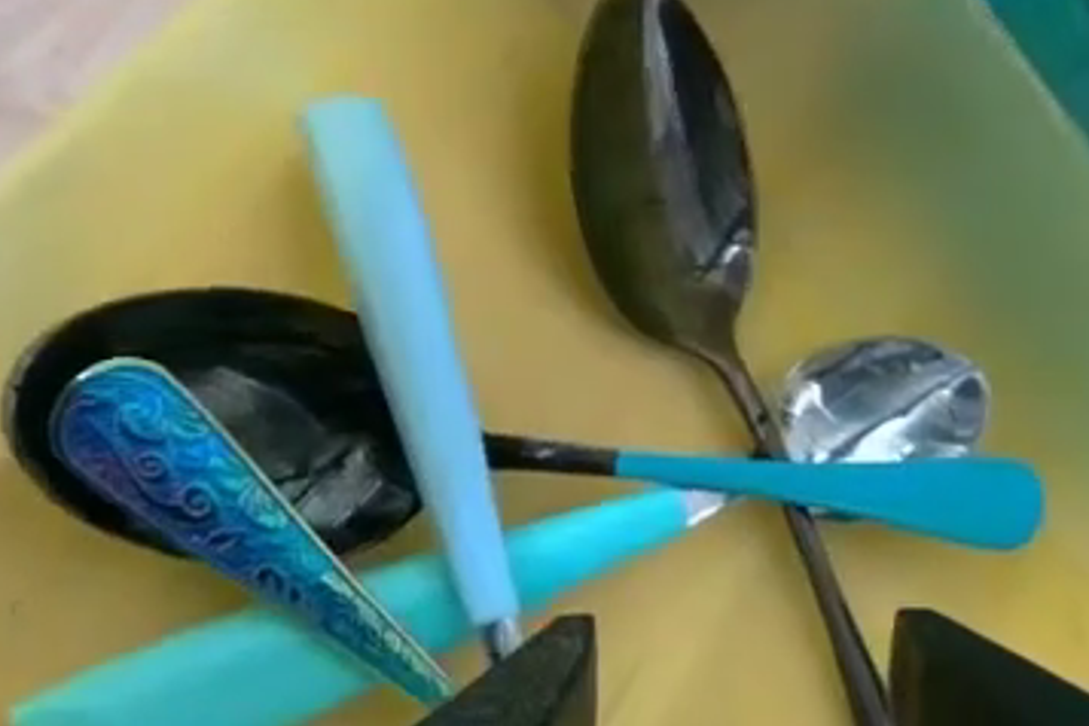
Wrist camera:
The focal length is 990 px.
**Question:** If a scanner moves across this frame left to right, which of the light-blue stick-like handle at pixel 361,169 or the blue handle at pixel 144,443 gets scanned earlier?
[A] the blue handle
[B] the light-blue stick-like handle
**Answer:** A

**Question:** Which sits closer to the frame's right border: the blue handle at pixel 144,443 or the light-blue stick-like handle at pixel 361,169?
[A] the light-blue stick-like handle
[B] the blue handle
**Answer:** A

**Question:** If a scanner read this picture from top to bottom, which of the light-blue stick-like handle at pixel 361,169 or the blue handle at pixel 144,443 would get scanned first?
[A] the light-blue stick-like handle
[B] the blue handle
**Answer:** A

